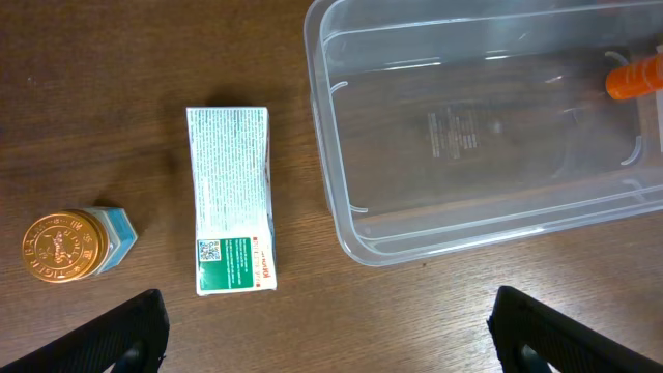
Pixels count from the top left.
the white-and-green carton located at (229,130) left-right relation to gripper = Left.
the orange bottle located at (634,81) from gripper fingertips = 32.8 centimetres.
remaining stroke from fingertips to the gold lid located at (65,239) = 7.7 centimetres.
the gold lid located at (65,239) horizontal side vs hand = Left.
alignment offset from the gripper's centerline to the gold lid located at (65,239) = 14.3 centimetres left, 3.2 centimetres down.
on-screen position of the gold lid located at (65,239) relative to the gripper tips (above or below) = Above.
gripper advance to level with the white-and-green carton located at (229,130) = 13.7 centimetres.
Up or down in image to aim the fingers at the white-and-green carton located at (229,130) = Up.
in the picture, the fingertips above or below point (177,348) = Above.
